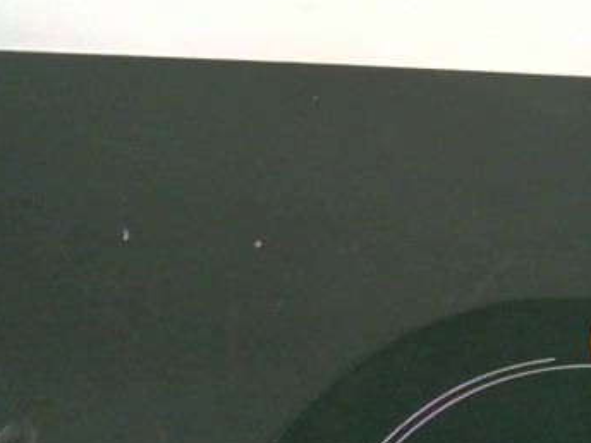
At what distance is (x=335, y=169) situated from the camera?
493 mm

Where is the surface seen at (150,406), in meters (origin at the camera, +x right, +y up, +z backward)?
(-0.079, -0.101, -0.374)

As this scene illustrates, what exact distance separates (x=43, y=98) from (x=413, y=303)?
12.30 inches

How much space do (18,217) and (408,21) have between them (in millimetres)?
324

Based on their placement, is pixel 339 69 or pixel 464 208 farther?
pixel 339 69

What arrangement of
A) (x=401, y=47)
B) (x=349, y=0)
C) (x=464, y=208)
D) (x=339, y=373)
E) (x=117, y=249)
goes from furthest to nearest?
1. (x=401, y=47)
2. (x=349, y=0)
3. (x=464, y=208)
4. (x=117, y=249)
5. (x=339, y=373)

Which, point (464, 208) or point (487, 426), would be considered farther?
point (464, 208)

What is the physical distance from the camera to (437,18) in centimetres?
53.7

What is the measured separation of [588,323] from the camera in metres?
0.420

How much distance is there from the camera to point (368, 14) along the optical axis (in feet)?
1.750

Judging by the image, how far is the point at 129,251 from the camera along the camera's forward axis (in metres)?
0.437

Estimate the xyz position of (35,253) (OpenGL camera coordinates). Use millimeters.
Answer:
(-161, -20, -432)

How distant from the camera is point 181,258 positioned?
436 millimetres

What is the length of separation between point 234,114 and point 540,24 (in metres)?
0.260

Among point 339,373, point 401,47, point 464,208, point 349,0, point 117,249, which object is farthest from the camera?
point 401,47

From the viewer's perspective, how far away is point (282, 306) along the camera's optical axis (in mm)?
418

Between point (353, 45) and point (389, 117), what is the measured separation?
7.3cm

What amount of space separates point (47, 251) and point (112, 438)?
13.4 centimetres

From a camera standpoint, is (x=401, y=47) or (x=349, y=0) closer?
(x=349, y=0)

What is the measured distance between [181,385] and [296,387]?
0.212 feet

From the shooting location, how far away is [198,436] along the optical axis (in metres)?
0.364

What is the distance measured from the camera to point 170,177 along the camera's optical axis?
47.8 centimetres

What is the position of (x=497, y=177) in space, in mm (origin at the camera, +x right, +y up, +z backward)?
(152, 33, -499)
